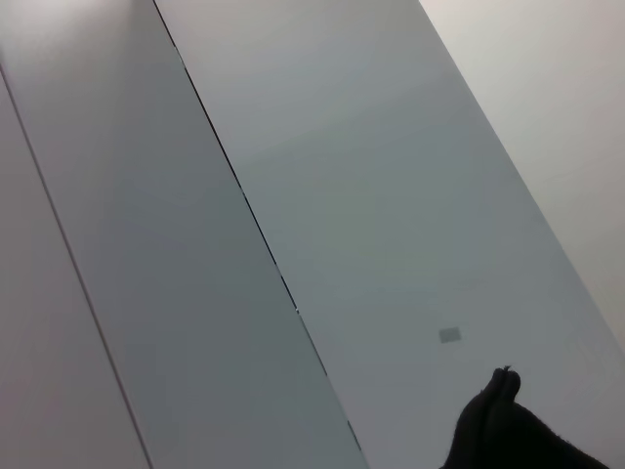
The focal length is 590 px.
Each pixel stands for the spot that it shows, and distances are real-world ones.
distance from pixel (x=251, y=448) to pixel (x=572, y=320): 482 millimetres
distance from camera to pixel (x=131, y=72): 858 millimetres
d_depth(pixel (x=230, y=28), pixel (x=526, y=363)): 163 millimetres
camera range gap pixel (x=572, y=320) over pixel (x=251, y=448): 144 millimetres
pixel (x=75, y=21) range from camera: 800 millimetres
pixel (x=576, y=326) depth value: 846 millimetres
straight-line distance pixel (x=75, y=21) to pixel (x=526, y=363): 781 millimetres
